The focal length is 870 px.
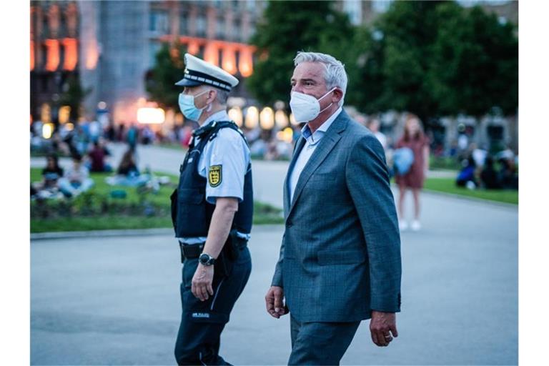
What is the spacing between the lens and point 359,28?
59.8 metres

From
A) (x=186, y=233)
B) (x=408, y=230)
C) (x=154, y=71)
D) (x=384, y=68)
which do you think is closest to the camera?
(x=186, y=233)

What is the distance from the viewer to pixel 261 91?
67812 millimetres

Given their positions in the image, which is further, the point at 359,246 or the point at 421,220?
the point at 421,220

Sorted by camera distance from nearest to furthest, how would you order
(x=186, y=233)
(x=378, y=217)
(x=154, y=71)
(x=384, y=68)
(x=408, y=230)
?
(x=378, y=217), (x=186, y=233), (x=408, y=230), (x=384, y=68), (x=154, y=71)

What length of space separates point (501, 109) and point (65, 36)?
47372 millimetres

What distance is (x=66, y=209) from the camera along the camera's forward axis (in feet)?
55.3

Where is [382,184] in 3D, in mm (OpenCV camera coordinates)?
(496, 8, 3998)

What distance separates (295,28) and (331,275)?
62.2 m

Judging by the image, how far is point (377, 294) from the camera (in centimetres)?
392

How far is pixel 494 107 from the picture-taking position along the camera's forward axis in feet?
149

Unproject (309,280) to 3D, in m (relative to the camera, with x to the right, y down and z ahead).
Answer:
(0.17, 0.46, 4.09)

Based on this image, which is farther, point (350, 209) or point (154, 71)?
point (154, 71)

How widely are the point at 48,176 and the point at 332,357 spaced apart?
1640 cm

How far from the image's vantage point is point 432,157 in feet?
175

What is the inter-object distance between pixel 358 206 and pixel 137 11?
251ft

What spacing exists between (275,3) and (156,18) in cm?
1825

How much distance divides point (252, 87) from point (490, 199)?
4685 centimetres

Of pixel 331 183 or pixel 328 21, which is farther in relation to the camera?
pixel 328 21

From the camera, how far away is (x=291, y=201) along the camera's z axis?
14.1 feet

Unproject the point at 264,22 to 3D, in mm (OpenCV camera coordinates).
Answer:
(-739, -12295, 66812)

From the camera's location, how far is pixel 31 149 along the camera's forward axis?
41.9 meters

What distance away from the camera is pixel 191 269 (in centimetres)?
489
